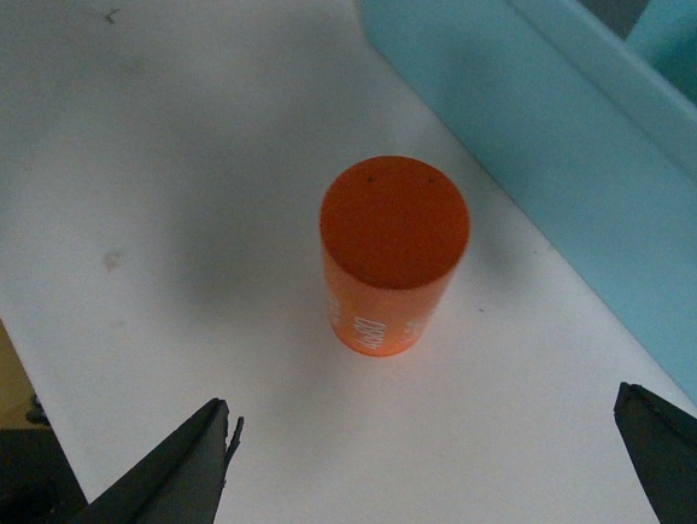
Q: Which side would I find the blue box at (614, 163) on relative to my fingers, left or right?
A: Right.
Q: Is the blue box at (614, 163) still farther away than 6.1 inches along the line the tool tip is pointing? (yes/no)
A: No.
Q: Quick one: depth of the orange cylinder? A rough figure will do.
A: ~6 inches.
